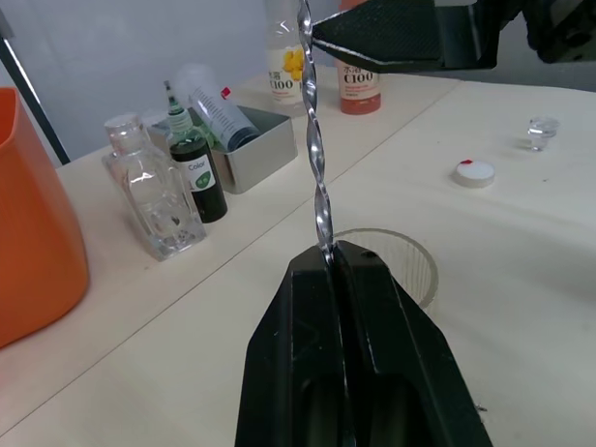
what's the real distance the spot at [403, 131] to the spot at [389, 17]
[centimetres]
About 40 centimetres apart.
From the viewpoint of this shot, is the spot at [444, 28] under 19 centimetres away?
yes
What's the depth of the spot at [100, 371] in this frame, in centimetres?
Roughly 28 centimetres.
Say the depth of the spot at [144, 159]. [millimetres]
Somewhere near 339 millimetres.
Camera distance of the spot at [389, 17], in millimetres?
About 138 millimetres from the camera.
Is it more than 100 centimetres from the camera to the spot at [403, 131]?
no
